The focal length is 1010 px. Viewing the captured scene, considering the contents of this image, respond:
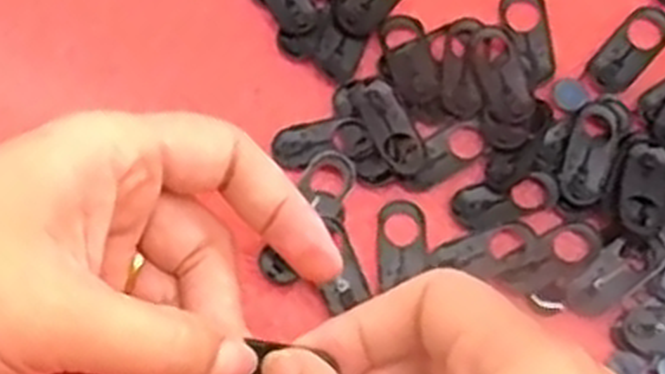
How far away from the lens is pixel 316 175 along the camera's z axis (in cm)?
30.1

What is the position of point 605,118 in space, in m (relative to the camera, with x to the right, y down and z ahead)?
(0.081, -0.020, 0.312)

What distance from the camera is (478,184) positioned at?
1.004ft

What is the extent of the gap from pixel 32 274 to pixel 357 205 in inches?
4.36

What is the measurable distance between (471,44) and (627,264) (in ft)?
0.266

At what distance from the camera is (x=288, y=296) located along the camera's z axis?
29.2cm

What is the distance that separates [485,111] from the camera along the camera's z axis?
0.310 metres

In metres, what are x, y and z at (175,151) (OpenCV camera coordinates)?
(-0.040, -0.009, 0.253)

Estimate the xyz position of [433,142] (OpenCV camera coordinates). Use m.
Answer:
(0.030, -0.013, 0.310)

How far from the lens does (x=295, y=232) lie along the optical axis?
0.265 meters

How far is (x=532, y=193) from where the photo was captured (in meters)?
0.304

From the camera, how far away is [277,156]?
304 millimetres

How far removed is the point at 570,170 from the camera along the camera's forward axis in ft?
1.002

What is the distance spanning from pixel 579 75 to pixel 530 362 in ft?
0.407

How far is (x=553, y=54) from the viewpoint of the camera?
322 millimetres
